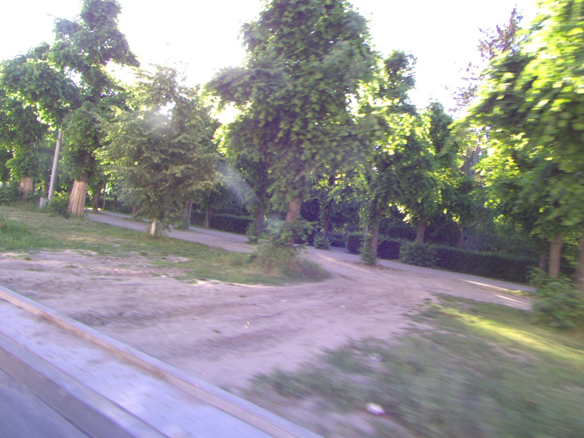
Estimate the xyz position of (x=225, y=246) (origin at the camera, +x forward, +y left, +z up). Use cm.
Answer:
(1782, 320, -131)

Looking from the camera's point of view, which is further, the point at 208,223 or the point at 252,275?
the point at 208,223

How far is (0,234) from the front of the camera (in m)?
10.4

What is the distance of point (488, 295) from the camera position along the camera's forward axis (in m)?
11.8

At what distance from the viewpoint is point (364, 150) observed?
30.1 ft

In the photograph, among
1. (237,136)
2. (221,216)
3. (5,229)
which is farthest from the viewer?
(221,216)

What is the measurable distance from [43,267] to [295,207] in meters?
6.28

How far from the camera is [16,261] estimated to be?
724 centimetres

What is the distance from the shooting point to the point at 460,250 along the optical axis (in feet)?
82.6

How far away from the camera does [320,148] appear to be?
9489mm

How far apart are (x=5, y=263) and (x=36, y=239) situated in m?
3.77

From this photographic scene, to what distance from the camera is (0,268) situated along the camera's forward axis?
21.4ft

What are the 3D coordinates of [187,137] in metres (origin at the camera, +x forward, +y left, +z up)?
(14.76, 4.15, 3.12)

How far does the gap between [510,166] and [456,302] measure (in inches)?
291

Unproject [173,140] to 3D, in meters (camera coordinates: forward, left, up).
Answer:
(14.07, 4.45, 2.85)

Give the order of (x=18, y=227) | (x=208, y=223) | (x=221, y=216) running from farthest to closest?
(x=221, y=216) > (x=208, y=223) > (x=18, y=227)

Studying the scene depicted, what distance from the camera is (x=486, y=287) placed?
1369 centimetres

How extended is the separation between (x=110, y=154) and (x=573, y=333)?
1607cm

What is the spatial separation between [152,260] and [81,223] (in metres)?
10.6

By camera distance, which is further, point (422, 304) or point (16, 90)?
point (16, 90)

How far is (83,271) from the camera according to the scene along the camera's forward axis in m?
7.13

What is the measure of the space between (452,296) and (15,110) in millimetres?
23881

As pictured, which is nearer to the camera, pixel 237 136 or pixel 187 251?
pixel 237 136
